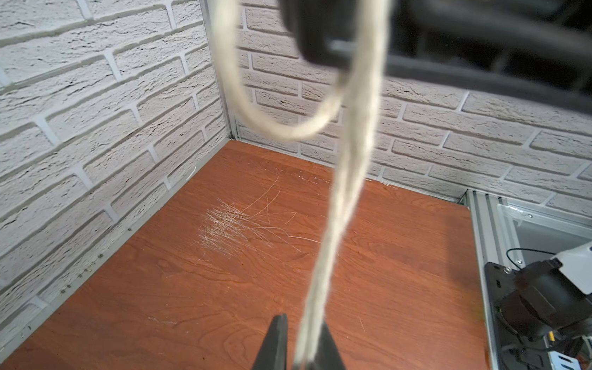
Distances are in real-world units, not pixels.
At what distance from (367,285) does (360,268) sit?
33mm

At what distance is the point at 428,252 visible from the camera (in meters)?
0.496

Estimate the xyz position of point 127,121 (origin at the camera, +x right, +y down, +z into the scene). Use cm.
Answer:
(-33.7, -11.9, 48.2)

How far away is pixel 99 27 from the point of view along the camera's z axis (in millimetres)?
396

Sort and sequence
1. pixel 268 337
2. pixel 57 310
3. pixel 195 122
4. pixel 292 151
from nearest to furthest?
pixel 268 337
pixel 57 310
pixel 195 122
pixel 292 151

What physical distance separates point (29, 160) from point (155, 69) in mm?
264

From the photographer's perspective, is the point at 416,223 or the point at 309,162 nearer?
the point at 416,223

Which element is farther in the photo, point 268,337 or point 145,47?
point 145,47

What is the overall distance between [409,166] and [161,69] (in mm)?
641

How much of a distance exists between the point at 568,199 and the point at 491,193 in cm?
14.3

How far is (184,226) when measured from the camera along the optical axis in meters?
0.540

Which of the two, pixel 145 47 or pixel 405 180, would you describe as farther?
pixel 405 180

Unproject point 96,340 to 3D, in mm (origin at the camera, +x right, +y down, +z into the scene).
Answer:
(-325, 237, 387)

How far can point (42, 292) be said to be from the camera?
16.61 inches

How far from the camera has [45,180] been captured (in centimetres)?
38.5

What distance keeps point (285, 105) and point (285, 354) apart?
66.3 centimetres

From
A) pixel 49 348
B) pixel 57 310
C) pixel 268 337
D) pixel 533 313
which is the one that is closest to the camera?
pixel 268 337

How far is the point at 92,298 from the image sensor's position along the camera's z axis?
433 mm

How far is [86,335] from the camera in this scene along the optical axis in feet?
1.288

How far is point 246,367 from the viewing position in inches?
14.28

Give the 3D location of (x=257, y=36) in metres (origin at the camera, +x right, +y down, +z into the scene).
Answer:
(-0.095, -0.347, 0.596)

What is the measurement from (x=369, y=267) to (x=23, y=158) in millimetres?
593

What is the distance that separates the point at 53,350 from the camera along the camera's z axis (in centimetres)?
37.8
